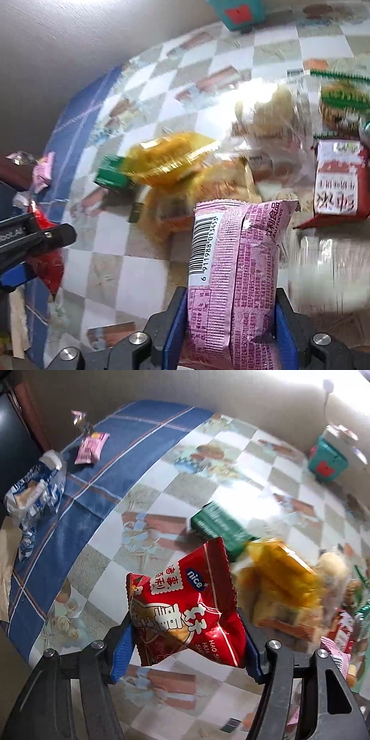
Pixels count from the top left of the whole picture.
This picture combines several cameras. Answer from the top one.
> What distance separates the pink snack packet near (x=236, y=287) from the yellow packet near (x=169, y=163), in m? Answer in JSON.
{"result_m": 0.132}
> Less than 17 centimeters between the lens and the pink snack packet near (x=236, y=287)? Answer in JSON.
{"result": true}
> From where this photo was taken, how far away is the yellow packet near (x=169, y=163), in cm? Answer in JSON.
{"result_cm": 20.3}
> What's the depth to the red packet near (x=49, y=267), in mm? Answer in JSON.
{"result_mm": 189}
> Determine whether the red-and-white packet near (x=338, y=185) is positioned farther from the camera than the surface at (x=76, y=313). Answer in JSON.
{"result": false}
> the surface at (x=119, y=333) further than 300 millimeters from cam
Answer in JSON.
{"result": false}
